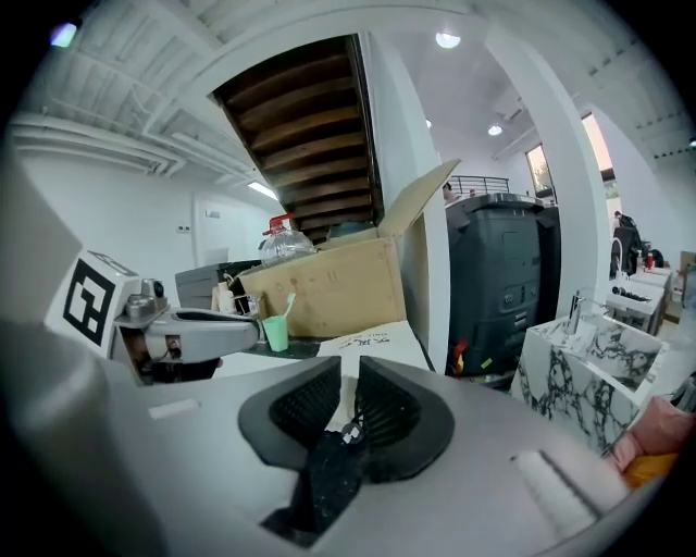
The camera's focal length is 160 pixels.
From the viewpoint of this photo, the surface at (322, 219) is 2.433 m away.
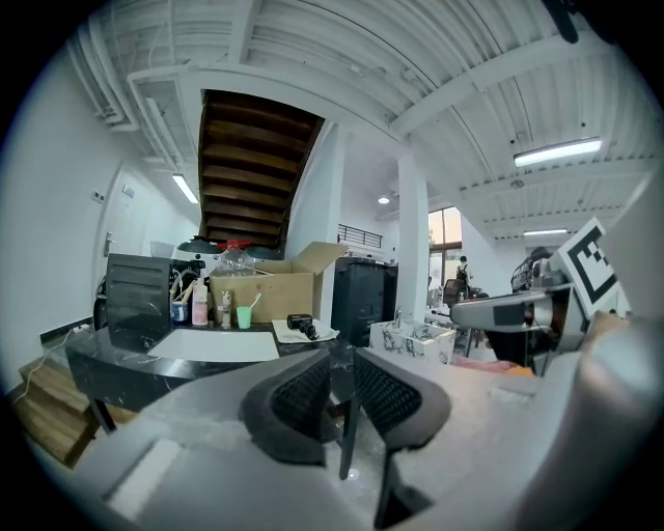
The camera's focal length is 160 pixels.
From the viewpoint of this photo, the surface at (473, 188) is 2.019 m away.
